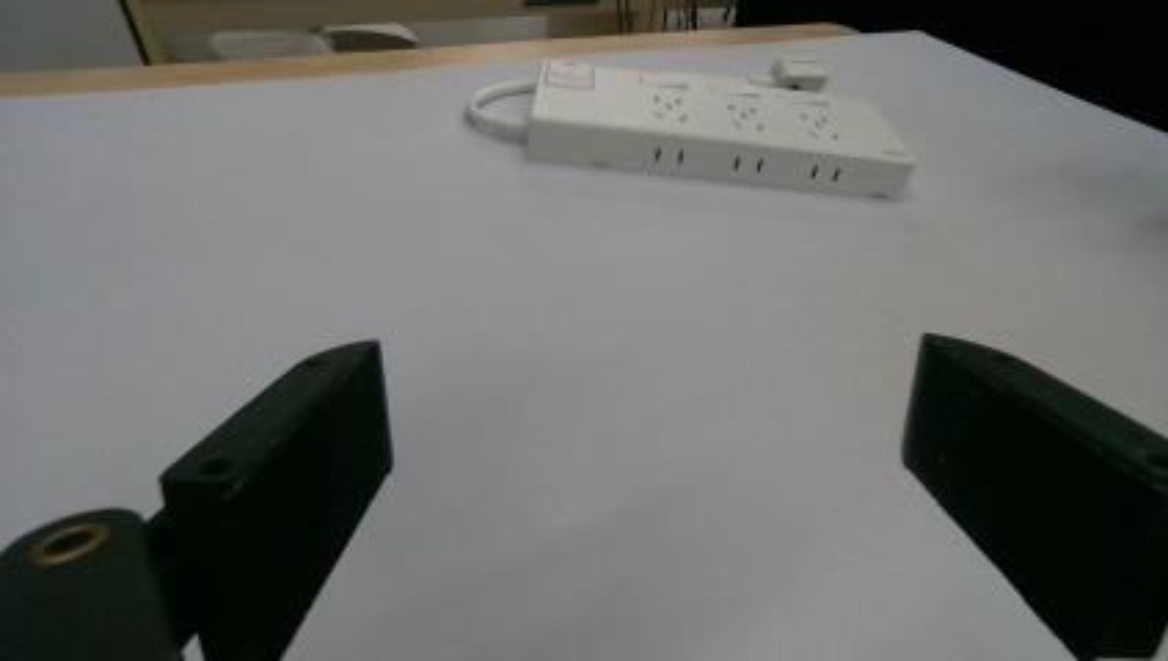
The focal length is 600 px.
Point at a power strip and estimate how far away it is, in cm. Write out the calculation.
Position in the image: (679, 125)
Edges: (534, 106), (903, 147)
Span in the image = sqrt((903 - 534)**2 + (147 - 106)**2) = 371 px
Physical span ~ 20.9 cm
Distance = focal length * physical span / span in the image = 600 * 20.9 / 371 = 33.8 cm
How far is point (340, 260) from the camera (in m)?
0.251
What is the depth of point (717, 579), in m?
0.167
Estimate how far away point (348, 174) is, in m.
0.300
